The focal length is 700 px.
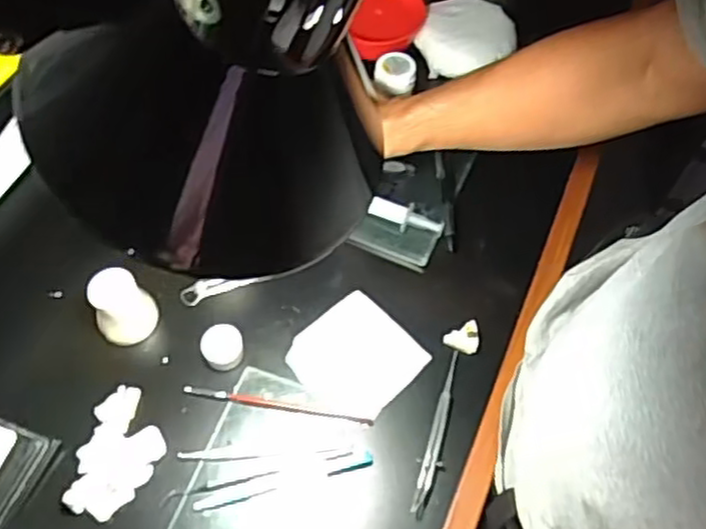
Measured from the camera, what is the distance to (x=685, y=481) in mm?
319

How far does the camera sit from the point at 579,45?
19.27 inches

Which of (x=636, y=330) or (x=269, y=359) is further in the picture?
(x=269, y=359)

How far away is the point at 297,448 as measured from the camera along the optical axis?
1.951 feet

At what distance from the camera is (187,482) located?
582 mm

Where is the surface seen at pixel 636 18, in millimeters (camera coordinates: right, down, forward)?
(194, -169, 462)

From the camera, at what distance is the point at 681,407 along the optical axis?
33.2cm

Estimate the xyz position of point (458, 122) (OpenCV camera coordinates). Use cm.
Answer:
(8.6, -11.6, 56.2)

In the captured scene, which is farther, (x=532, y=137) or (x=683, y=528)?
(x=532, y=137)

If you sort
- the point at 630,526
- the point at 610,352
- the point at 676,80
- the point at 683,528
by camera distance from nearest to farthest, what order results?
the point at 683,528, the point at 630,526, the point at 610,352, the point at 676,80

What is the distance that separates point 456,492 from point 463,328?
14.1cm

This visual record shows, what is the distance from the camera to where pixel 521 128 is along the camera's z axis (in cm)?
54.2

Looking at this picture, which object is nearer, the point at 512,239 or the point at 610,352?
the point at 610,352

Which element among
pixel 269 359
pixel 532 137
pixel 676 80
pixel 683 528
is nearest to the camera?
pixel 683 528

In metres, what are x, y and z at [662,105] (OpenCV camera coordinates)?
(0.223, -0.115, 0.489)

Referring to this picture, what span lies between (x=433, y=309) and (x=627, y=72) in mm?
280

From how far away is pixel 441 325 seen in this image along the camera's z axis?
65.0 cm

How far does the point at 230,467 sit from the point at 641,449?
345 millimetres

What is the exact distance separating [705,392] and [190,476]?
40.9cm

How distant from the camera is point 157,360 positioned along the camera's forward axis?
0.638 m

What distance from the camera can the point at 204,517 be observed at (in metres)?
0.569

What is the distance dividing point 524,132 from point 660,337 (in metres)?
0.230

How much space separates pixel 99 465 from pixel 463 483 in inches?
11.47
